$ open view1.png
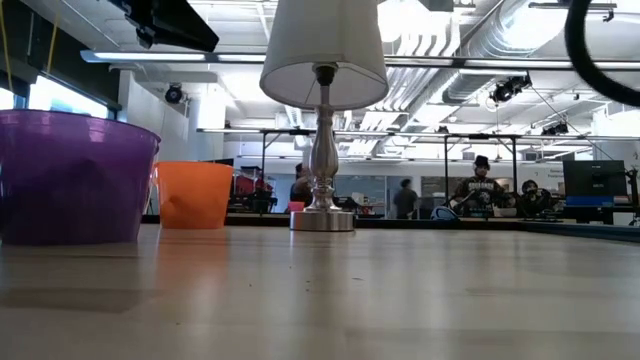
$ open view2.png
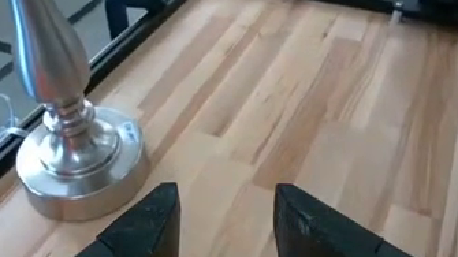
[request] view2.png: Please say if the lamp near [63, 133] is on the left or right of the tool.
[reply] Left.
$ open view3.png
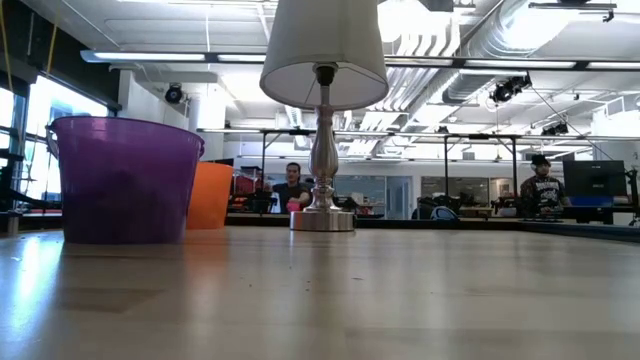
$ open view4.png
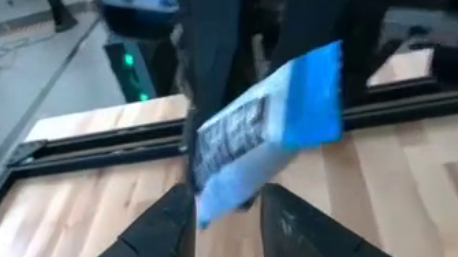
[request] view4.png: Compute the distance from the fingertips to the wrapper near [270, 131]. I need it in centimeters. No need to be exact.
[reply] Approx. 2 cm.
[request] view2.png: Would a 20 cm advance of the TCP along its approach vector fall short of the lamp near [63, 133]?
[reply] Yep.
